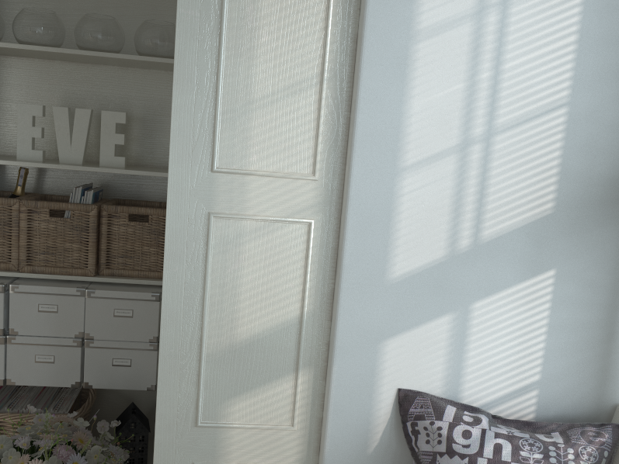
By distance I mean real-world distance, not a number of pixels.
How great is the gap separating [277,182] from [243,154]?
99 millimetres

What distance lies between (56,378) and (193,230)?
4.22 ft

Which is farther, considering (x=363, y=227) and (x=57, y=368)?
(x=57, y=368)

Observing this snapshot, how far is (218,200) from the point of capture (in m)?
1.56

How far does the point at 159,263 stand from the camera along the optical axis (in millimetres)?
2627

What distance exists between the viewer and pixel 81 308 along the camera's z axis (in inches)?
98.5

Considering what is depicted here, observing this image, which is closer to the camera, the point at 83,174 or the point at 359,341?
the point at 359,341

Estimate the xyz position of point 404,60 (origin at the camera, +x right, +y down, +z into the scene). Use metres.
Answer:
(0.21, -0.38, 1.54)

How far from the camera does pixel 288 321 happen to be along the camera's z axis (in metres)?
1.62

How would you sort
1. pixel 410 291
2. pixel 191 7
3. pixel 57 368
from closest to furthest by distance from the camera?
pixel 191 7 → pixel 410 291 → pixel 57 368

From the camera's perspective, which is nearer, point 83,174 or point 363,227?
point 363,227

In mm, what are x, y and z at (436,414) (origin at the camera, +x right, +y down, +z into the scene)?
(296, 426, 1592)

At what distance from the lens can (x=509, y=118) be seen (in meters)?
1.58

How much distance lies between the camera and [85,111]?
8.40ft

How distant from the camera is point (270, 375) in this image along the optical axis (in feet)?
5.37

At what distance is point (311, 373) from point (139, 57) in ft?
4.62

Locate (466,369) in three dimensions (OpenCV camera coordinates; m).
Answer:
(0.38, 0.33, 1.65)

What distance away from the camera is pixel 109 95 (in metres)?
2.80

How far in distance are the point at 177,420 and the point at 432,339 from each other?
638 millimetres

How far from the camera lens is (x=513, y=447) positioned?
1.54m

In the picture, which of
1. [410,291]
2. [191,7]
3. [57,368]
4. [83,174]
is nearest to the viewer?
[191,7]

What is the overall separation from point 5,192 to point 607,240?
2.22 meters

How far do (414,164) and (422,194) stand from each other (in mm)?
71
